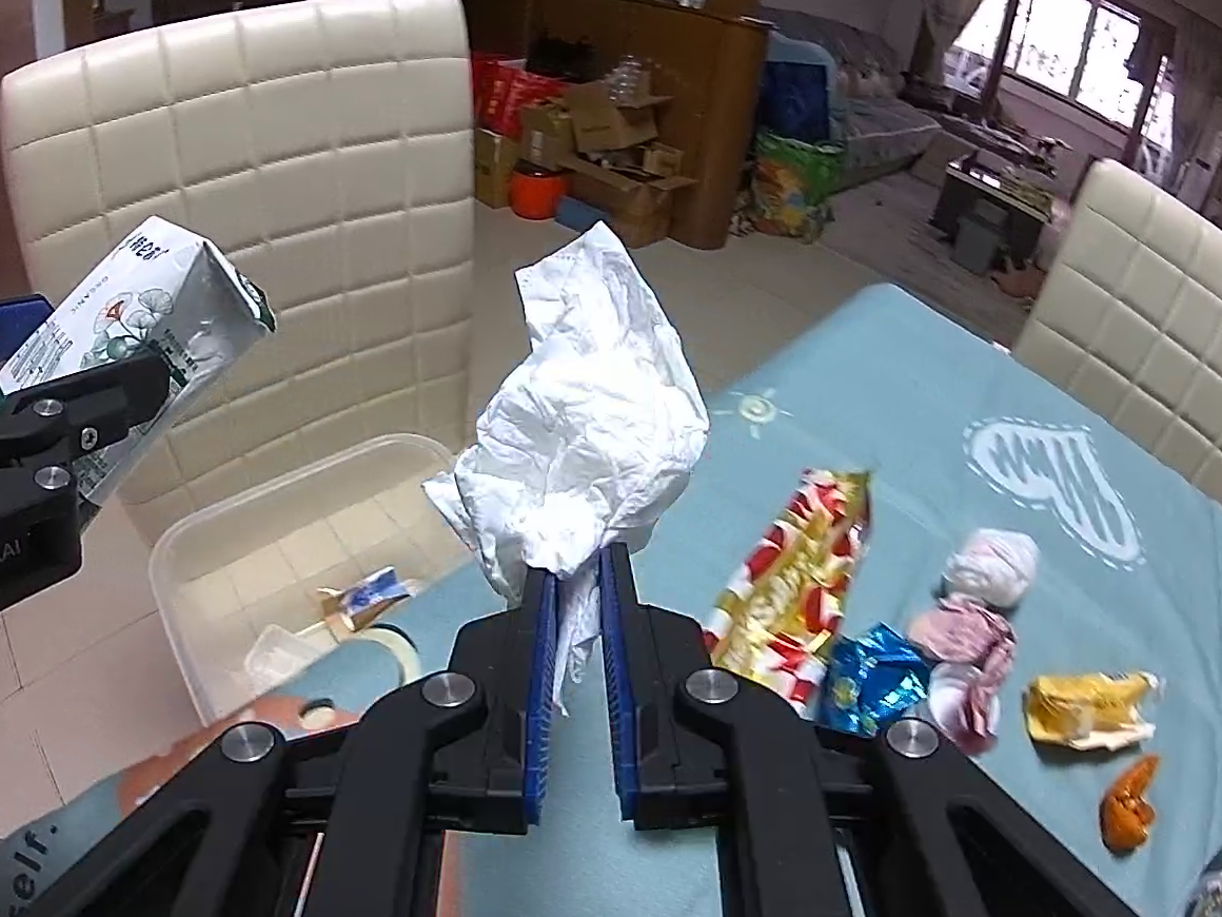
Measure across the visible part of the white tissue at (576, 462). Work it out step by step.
Actual size: about 4.3 cm
Endpoints: (481, 415), (666, 507)
Apparent size = sqrt((666 - 481)^2 + (507 - 415)^2) = 207 px
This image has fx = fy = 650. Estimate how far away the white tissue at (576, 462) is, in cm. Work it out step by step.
Distance from the camera = focal length * actual size / apparent size = 650 * 4.3 / 207 = 13.5 cm
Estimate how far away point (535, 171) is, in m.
2.343
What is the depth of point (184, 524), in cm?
43.3
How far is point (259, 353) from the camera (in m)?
0.512
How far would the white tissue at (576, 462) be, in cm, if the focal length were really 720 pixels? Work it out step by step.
Distance from the camera = focal length * actual size / apparent size = 720 * 4.3 / 207 = 15.0 cm
